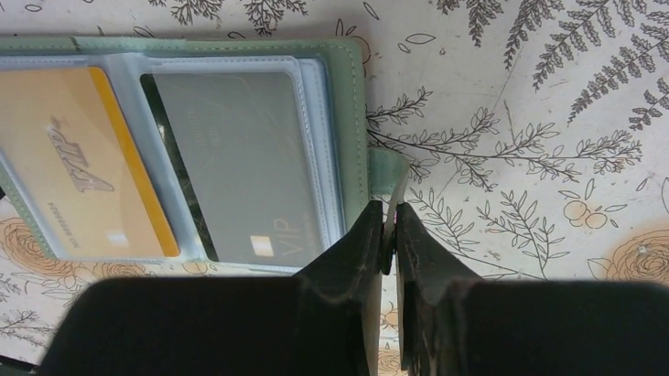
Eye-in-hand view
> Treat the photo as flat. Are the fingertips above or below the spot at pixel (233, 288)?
above
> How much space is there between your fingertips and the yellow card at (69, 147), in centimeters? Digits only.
12.3
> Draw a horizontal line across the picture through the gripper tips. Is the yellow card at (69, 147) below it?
no
